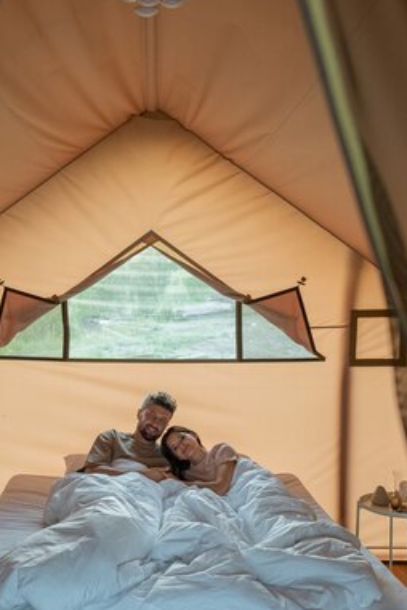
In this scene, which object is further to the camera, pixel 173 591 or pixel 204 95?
pixel 204 95

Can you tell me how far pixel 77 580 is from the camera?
247 centimetres

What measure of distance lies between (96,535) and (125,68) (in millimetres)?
1828

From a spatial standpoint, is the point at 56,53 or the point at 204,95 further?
the point at 204,95

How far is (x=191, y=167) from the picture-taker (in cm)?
461

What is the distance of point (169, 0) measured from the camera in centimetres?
237

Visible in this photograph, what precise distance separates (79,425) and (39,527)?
1.18 metres

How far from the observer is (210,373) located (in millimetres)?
4640

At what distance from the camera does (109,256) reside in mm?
4590

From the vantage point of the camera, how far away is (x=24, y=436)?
179 inches

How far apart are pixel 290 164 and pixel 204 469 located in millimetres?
1450

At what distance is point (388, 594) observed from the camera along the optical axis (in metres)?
2.69

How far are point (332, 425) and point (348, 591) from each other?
83.0 inches

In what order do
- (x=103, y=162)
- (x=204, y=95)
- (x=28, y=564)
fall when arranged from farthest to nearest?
(x=103, y=162) → (x=204, y=95) → (x=28, y=564)

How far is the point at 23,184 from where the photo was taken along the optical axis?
4247 mm

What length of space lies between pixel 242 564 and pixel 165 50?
1.84 m

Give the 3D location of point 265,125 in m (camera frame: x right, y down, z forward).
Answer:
(0.24, -0.70, 3.39)

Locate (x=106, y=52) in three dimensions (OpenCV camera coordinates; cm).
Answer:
(-34, -89, 300)

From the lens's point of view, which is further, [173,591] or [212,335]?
[212,335]

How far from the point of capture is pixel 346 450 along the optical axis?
15.3ft

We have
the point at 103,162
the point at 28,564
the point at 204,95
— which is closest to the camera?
the point at 28,564

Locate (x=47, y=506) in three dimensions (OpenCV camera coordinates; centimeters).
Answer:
(-64, 83, 343)

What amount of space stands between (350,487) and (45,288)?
198 cm
